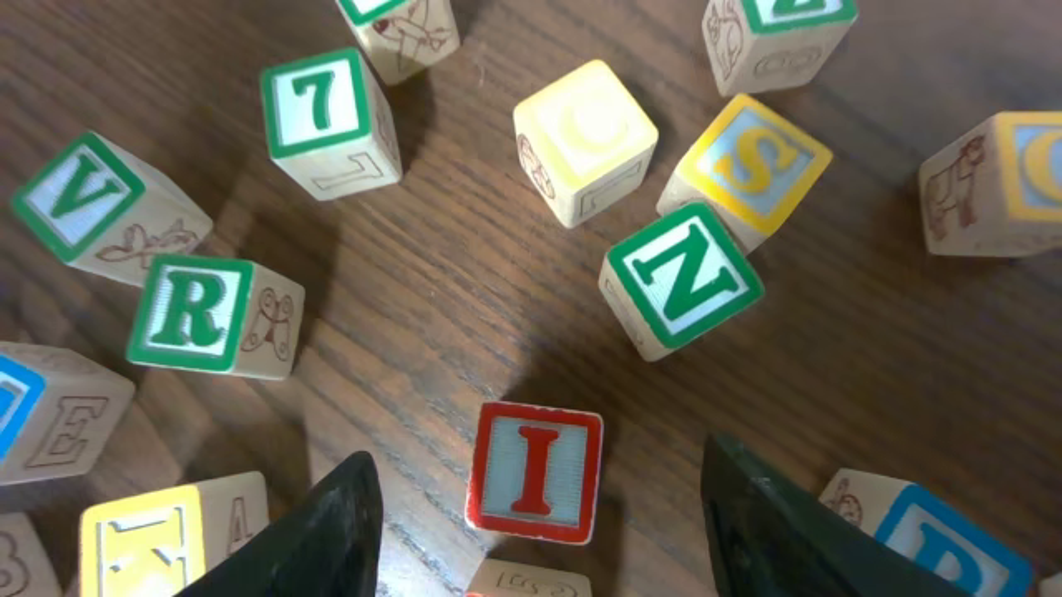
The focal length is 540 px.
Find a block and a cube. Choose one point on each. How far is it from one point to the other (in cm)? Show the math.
Block: pixel (588, 133), depth ≈ 14.2 cm
Cube: pixel (329, 123), depth ≈ 14.8 cm
Difference across the image ≈ 7.1 cm
Depth difference = 14.8 − 14.2 = 0.6 cm
Total distance = √(difference across the image² + depth difference²) = √(7.1² + 0.6²) = 7.1 cm
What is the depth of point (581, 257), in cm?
16.6
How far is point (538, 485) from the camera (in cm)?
12.4
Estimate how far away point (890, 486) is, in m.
0.123
